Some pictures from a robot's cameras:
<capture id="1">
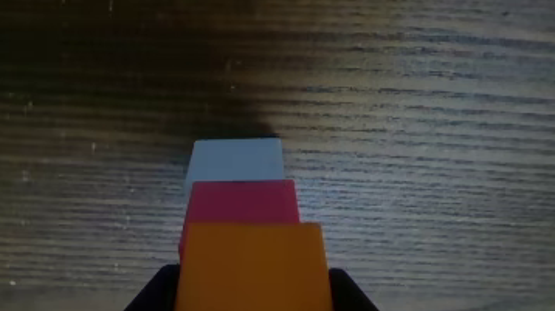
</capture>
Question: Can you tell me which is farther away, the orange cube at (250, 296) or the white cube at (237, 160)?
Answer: The white cube.

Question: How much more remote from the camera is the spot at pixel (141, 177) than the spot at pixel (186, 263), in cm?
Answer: 6.6 centimetres.

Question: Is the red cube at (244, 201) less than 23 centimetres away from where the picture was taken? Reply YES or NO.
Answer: YES.

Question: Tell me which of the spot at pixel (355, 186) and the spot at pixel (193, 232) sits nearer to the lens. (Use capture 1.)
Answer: The spot at pixel (193, 232).

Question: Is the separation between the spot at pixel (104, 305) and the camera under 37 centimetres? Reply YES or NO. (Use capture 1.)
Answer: YES.

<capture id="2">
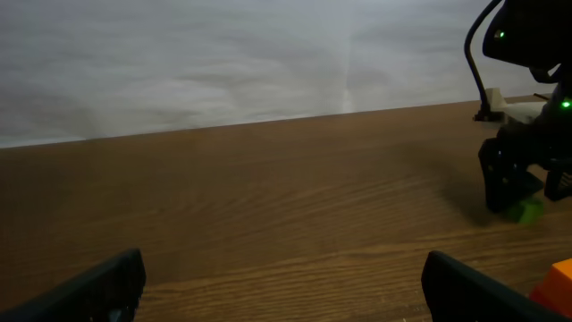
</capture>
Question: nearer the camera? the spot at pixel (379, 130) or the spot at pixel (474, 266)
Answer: The spot at pixel (474, 266).

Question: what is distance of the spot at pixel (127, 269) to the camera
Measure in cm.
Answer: 9.0 centimetres.

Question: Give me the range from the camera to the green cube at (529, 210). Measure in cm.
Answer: 34.1 centimetres.

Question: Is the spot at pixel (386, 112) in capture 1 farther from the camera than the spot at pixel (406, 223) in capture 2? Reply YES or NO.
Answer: NO.

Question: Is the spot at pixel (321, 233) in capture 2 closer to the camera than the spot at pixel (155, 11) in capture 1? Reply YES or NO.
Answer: NO.

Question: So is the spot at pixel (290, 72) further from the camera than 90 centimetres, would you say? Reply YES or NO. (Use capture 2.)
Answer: NO.

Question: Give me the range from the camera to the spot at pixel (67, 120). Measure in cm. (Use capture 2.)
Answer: 57.5 centimetres.

